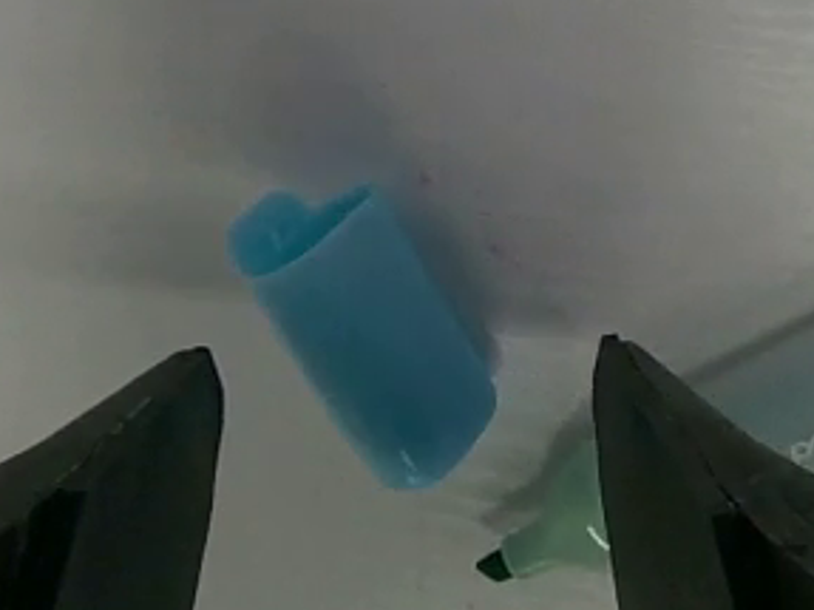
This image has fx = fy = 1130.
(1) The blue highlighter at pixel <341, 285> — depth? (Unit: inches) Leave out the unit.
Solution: 6
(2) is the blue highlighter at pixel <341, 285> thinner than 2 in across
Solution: Yes.
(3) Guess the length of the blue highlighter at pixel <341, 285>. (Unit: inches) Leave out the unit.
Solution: 2
